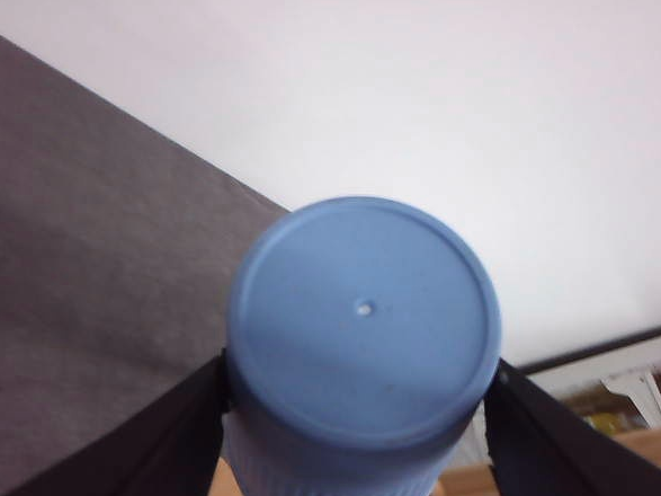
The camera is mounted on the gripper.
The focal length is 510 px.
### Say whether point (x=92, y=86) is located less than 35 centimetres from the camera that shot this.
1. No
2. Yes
1

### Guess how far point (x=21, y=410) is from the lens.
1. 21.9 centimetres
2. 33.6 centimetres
2

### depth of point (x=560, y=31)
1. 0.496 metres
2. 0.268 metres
1

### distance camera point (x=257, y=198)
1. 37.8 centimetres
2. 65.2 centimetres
2

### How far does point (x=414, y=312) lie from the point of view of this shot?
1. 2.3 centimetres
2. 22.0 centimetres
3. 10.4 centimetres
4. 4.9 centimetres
3

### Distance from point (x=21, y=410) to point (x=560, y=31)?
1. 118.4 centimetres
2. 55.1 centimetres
2

